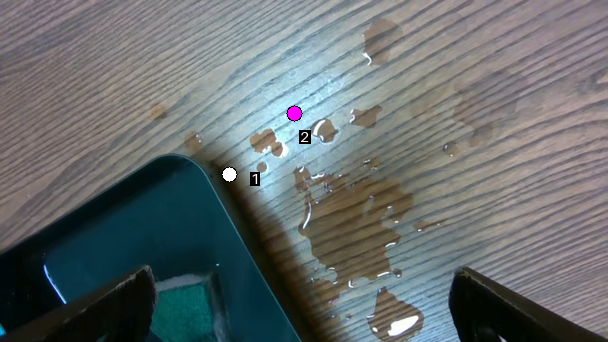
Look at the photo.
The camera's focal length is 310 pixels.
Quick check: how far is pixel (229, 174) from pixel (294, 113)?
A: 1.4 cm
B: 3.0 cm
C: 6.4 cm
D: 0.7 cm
C
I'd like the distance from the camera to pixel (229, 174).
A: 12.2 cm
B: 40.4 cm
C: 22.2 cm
C
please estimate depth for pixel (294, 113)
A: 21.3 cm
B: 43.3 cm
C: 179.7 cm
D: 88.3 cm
A
